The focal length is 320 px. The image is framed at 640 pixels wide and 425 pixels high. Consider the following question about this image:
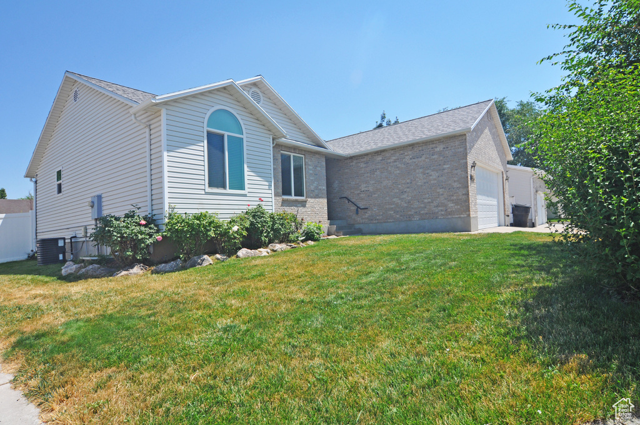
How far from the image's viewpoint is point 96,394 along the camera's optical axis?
2396 millimetres

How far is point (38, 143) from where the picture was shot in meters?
13.9

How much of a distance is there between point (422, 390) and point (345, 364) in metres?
0.64

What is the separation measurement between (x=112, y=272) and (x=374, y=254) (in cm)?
626

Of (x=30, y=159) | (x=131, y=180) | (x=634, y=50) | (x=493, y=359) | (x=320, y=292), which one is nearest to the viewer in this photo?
(x=493, y=359)

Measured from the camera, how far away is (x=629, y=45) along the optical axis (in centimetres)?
629

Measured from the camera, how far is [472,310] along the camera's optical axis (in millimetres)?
3387

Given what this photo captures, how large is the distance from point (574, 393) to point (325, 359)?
5.52 ft

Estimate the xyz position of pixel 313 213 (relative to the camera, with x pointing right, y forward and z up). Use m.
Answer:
(-0.27, 13.30, -0.04)

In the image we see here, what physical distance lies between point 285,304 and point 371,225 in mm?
10998

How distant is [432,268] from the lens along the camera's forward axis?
17.6ft

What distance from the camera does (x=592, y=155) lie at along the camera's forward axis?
2.93m

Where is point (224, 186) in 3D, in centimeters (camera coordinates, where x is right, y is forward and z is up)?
(-291, 983, 79)

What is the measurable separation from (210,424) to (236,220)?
7.45 m

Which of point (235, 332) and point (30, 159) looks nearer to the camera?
point (235, 332)

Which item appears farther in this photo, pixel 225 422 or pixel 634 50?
pixel 634 50

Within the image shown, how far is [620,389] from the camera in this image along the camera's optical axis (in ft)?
6.59

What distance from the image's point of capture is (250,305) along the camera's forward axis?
425 centimetres

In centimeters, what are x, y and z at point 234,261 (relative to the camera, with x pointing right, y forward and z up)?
(-207, 783, -119)

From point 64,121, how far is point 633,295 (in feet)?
55.6

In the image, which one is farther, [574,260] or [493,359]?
[574,260]

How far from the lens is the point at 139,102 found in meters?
9.21

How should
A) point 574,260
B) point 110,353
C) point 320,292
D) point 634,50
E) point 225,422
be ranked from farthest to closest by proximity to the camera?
point 634,50, point 320,292, point 574,260, point 110,353, point 225,422
